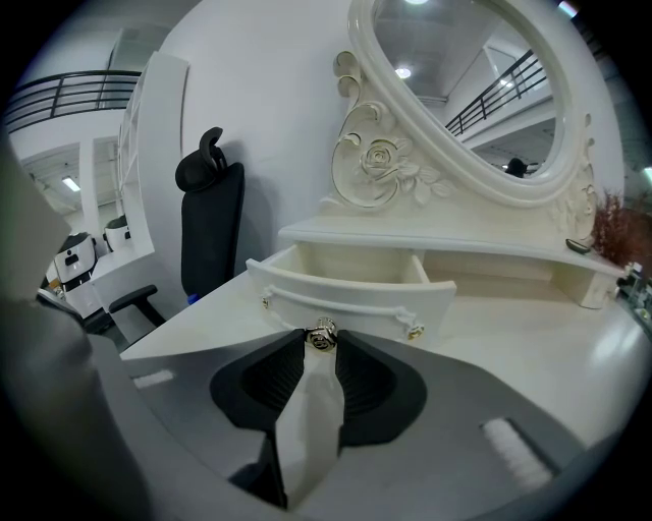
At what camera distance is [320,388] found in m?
0.100

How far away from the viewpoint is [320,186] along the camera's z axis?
14.29 inches

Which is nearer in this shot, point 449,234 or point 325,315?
point 325,315

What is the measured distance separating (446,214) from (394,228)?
0.127 metres

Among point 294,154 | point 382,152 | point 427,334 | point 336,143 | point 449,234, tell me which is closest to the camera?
point 427,334

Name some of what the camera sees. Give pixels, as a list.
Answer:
- oval mirror (479, 92)

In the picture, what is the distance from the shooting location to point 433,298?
93 mm

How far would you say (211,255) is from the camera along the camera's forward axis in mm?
392

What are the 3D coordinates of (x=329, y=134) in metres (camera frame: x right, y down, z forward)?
(0.012, -0.289, 0.308)

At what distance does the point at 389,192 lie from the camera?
0.238 m

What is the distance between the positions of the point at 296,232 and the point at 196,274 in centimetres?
51.4

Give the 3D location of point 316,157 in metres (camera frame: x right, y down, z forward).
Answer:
(-0.020, -0.245, 0.340)

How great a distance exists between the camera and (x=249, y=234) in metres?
0.516

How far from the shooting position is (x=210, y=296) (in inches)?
8.53

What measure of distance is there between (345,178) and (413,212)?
13.0cm

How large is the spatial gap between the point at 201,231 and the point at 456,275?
68.5 centimetres

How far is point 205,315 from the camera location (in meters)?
0.174

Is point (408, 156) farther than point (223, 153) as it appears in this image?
No
